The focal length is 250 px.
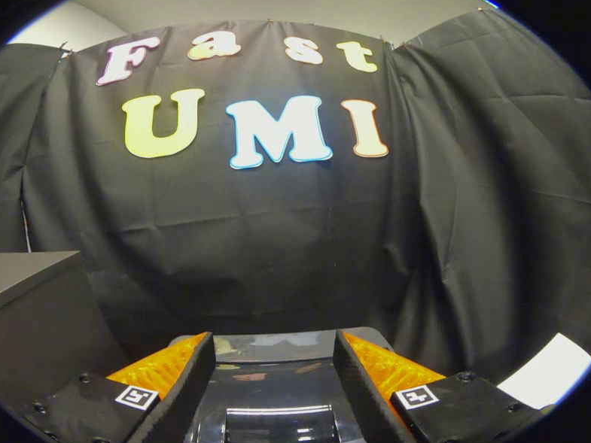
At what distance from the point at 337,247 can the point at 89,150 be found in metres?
1.024

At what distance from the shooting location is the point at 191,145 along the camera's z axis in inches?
30.07

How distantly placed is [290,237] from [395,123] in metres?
0.715

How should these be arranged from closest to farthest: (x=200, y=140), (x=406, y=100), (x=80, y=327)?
(x=80, y=327) < (x=200, y=140) < (x=406, y=100)

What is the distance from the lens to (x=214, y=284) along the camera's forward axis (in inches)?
30.76

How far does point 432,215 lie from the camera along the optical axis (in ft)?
2.539

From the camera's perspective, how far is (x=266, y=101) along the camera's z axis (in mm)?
802

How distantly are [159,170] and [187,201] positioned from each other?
6.59 inches

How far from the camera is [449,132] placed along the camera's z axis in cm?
77.5

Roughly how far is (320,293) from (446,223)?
1.777 ft

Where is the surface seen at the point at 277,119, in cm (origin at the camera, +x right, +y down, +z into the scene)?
(-5.8, -41.5, 80.4)

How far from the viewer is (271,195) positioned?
80.2 cm

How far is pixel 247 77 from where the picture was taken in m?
0.796

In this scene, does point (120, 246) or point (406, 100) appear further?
point (406, 100)

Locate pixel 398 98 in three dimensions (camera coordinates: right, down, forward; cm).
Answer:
(47.4, -65.1, 91.8)

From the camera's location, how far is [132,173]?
0.709 meters

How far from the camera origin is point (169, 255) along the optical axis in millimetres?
741

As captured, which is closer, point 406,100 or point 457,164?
point 457,164

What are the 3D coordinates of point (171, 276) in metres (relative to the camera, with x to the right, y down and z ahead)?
(-0.423, 0.210, 0.745)

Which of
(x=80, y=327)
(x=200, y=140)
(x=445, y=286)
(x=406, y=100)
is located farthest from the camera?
(x=406, y=100)

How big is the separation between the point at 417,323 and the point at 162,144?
1.243 meters

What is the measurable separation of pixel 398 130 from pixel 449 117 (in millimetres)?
245
